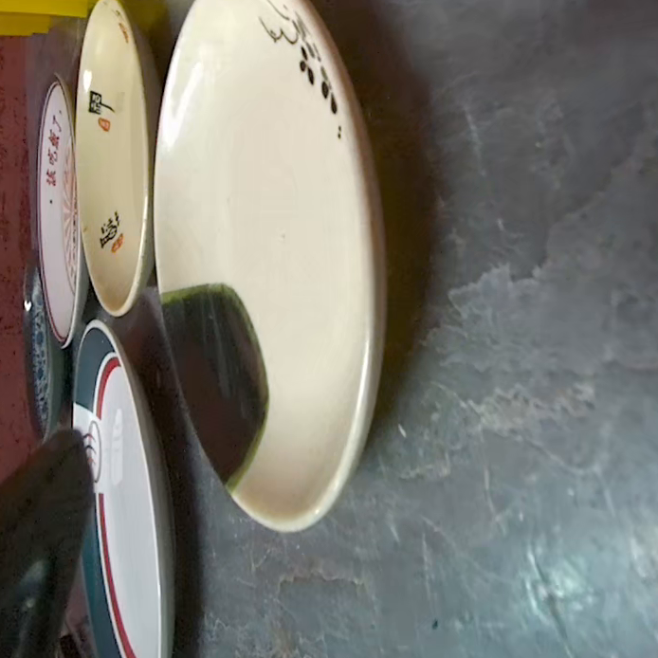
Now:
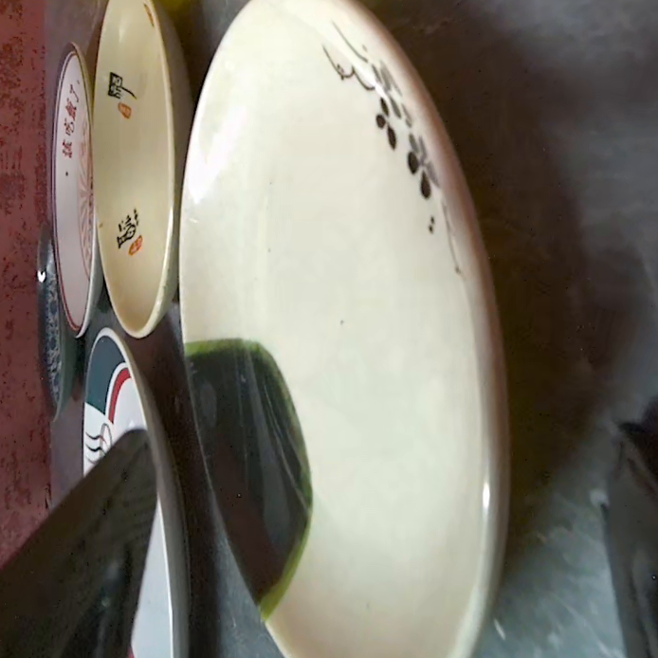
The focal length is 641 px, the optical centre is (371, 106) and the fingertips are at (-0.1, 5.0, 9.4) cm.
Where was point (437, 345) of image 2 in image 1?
[346, 225]
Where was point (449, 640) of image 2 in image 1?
[346, 438]
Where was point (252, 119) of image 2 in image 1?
[210, 90]
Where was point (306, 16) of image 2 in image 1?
out of view
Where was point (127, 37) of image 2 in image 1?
[104, 54]
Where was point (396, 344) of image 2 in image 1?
[321, 237]
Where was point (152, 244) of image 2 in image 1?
[131, 235]
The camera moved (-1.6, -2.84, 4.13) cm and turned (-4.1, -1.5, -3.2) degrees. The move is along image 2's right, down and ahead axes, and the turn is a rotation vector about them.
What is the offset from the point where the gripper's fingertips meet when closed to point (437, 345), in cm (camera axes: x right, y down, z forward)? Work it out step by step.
Same point in image 1: (346, 225)
Lens distortion: small
With the camera's turn undone = (346, 225) rotated by (4.1, 1.5, 3.2) degrees = (358, 177)
Shift in y = 177 - 345 = -168 px
Pixels from centre = 177 - 106 = 71 px
Depth = (focal length * move down - pixels from centre * move ahead) / shift = (641 * (-2.84) - 71 * 4.13) / (-168) = (-1820.44 - 293.23) / (-168) = -2113.67 / (-168) = 12.6 cm
Right of the camera ~ 1.3 cm
Down from the camera ~ 4.4 cm
From the fingertips = (right, down, depth) - fingertips = (1.3, 4.4, 12.6) - (-0.1, 5.0, 9.4) = (1.4, -0.6, 3.2) cm
Between the fingers? no
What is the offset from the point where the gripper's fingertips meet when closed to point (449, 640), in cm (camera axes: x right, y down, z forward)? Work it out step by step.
Same point in image 1: (346, 438)
Lens distortion: small
With the camera's turn undone = (346, 438) rotated by (4.1, 1.5, 3.2) degrees = (347, 380)
Shift in y = 380 - 640 = -260 px
Pixels from centre = 380 - 106 = 274 px
Depth = (focal length * move down - pixels from centre * move ahead) / shift = (641 * (-2.84) - 274 * 4.13) / (-260) = (-1820.44 - 1131.62) / (-260) = -2952.06 / (-260) = 11.4 cm
Right of the camera ~ 1.4 cm
Down from the camera ~ 8.9 cm
From the fingertips = (right, down, depth) - fingertips = (1.4, 8.9, 11.4) - (-0.1, 5.0, 9.4) = (1.5, 3.9, 2.0) cm
Between the fingers? no
